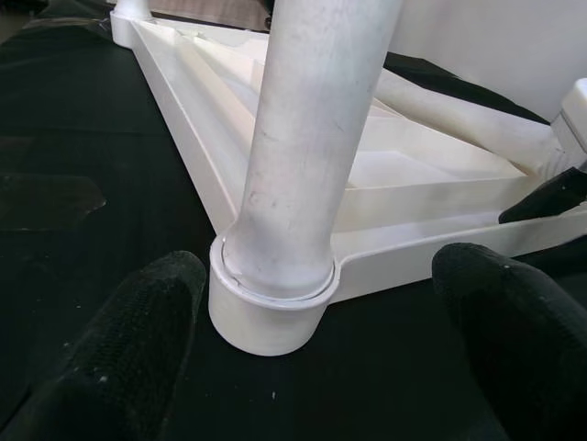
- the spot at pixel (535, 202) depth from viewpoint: 10.2 inches
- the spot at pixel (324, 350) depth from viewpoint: 7.2 inches
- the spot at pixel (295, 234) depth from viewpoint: 5.4 inches
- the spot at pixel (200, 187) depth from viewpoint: 9.4 inches
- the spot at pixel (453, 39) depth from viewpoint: 31.6 inches
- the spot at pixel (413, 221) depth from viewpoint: 10.5 inches
